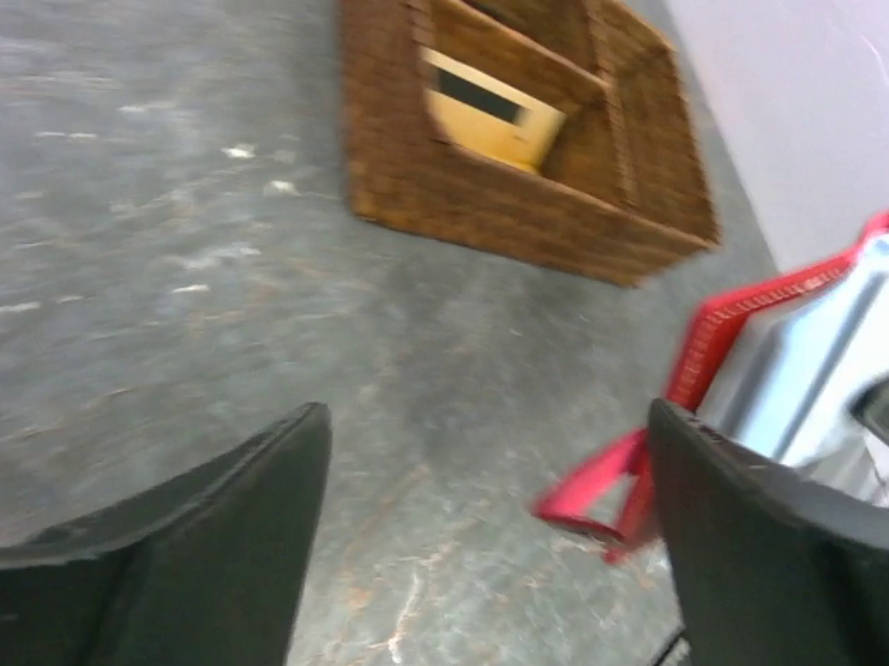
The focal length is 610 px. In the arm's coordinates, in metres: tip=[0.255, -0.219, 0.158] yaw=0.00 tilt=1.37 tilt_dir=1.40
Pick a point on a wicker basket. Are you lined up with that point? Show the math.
Wicker basket: pixel (603, 218)
Where the gripper would land if lowered vertically: (265, 502)
Offset right in the picture ≈ 0.147 m
Offset up in the picture ≈ 0.168 m
Picture right, in the arm's axes = (cos(yaw), sin(yaw)) = (cos(0.00), sin(0.00)) = (1.000, 0.000)
Picture up, in the arm's axes = (-sin(yaw), cos(yaw)) = (0.000, 1.000)
Move = offset right × picture right + offset up × picture up = 0.147 × (1.000, 0.000) + 0.168 × (0.000, 1.000) = (0.147, 0.168) m
Target = tip + move = (0.255, -0.219) + (0.147, 0.168) = (0.402, -0.051) m
Distance to move = √(0.147² + 0.168²) = 0.223 m
Lined up (within 0.02 m)? 0.223 ≥ 0.02, so no
